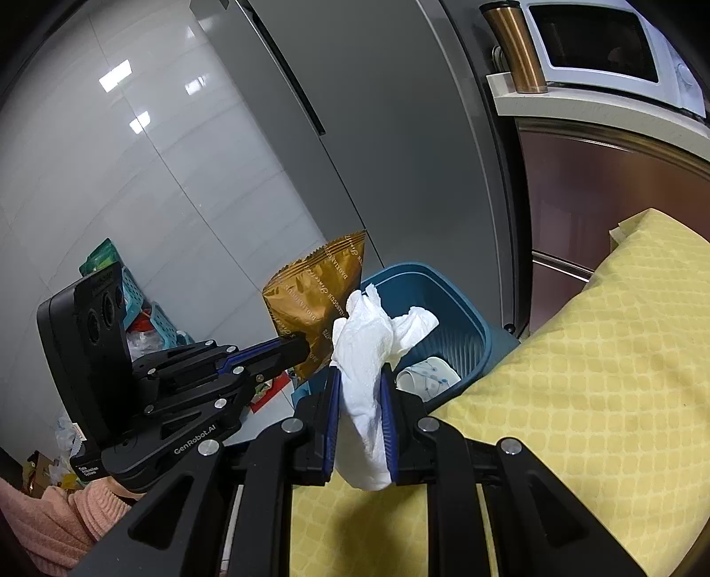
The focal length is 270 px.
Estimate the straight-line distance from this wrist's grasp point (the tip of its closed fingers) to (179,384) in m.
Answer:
0.122

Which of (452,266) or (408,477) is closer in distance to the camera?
(408,477)

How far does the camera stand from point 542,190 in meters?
0.421

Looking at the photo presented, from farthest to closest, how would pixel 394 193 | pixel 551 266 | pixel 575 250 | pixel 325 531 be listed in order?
pixel 394 193
pixel 551 266
pixel 575 250
pixel 325 531

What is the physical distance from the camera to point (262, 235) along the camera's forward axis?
115.8cm

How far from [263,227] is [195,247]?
32.6cm

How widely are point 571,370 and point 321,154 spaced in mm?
883

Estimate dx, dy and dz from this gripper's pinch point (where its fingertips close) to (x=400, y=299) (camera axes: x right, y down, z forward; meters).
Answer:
(0.057, -0.046, 0.231)

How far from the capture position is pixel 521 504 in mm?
43

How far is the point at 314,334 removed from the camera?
17.6 cm

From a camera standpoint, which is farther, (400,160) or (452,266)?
(452,266)

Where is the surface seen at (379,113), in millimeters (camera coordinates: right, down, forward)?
(49, -423, 487)

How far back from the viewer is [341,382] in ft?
0.371

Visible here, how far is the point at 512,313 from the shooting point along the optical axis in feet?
2.332

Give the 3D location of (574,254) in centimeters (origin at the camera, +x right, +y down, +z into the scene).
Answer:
(48.0, -11.6, 45.1)

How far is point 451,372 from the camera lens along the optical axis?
1.263 ft

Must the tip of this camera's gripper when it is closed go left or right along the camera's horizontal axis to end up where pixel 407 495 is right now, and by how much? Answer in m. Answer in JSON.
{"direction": "right", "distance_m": 0.025}

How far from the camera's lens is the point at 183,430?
99 millimetres

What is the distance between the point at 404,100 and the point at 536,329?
0.723m

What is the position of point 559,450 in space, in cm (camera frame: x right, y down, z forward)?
(10.2, 7.2, 9.3)

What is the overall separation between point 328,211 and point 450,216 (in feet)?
2.004

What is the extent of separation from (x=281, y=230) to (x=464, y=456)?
1259 mm

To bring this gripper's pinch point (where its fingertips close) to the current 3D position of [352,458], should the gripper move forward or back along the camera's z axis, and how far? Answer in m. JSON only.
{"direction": "back", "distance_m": 0.029}

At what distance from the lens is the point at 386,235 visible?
0.868 metres

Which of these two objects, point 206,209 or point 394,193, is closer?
point 394,193

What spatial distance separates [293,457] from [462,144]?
0.525 m

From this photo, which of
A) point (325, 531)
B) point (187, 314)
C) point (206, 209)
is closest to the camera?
point (325, 531)
